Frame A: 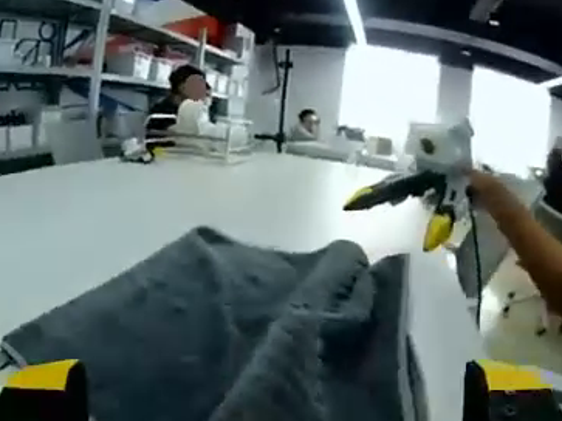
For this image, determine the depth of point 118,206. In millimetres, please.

574

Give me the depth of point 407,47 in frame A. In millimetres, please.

5141

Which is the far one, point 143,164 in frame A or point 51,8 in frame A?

point 51,8 in frame A

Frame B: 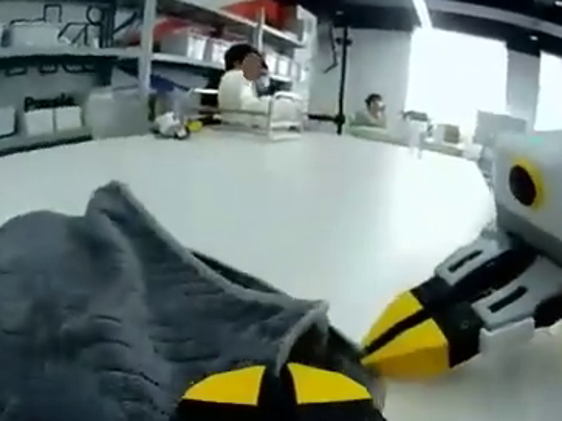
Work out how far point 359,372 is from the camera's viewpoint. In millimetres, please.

160

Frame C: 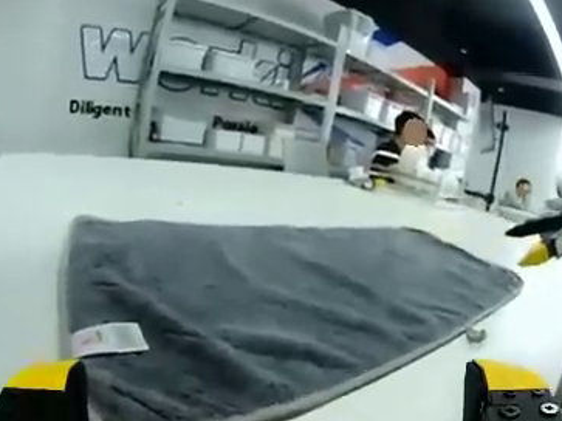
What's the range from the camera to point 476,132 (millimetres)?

5206

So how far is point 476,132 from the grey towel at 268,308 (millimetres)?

6319

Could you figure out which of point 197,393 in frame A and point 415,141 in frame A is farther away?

point 415,141 in frame A

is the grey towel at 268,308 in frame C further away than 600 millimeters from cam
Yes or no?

no

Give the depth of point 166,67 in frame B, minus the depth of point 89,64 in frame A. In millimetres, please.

557

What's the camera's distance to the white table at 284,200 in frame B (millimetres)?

459

